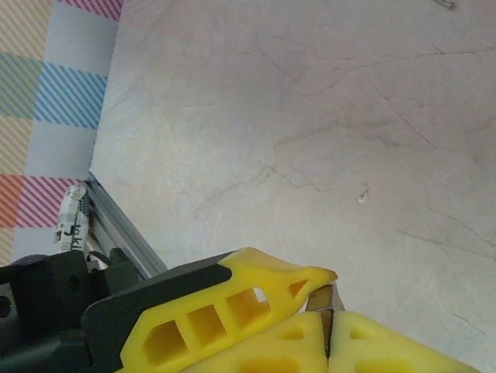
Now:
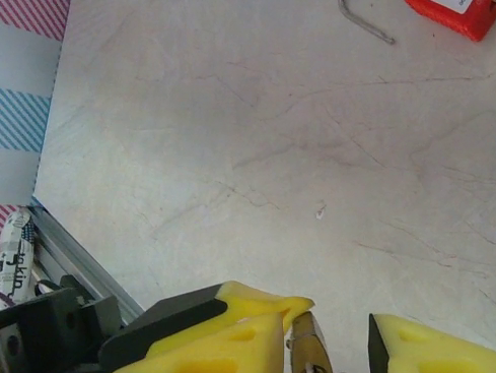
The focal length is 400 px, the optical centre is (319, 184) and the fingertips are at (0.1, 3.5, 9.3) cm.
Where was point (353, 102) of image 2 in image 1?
[404, 75]
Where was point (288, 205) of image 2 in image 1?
[329, 188]
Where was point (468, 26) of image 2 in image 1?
out of view
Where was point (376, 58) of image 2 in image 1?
[432, 26]
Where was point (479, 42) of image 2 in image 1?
out of view
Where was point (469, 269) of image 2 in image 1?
out of view
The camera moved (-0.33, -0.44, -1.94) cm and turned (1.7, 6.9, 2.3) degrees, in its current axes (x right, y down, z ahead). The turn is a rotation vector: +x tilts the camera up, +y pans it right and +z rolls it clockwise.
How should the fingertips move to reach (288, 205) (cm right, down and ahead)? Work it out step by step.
In image 1: (329, 188)
Lens distortion: small
Without the rotation = (329, 188) rotated by (-1.7, -6.9, -2.3) degrees = (281, 200)
Disparity in x = 281 − 288 = -7 px, too small to triangulate
Depth by eye ≈ 28.2 cm
Right of the camera = (x − centre x) × depth ÷ focal length = (288 − 319) × 28.2 ÷ 400 = -2.2 cm
Down from the camera = (y − centre y) × depth ÷ focal length = (205 − 184) × 28.2 ÷ 400 = 1.5 cm
Offset = (right, down, depth) − fingertips = (-2.2, 1.5, 28.2) − (0.1, 3.5, 9.3) = (-2.3, -2.0, 18.9) cm
Is that point where the fingertips would close? no
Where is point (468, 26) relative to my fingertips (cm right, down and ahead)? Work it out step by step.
In image 1: out of view, so can't triangulate
Depth by eye ≈ 19.3 cm
Right of the camera = (x − centre x) × depth ÷ focal length = (468 − 319) × 19.3 ÷ 400 = 7.2 cm
Down from the camera = (y − centre y) × depth ÷ focal length = (26 − 184) × 19.3 ÷ 400 = -7.6 cm
Offset = (right, down, depth) − fingertips = (7.2, -7.6, 19.3) − (0.1, 3.5, 9.3) = (7.1, -11.1, 10.0) cm
Is that point where the fingertips would close? no
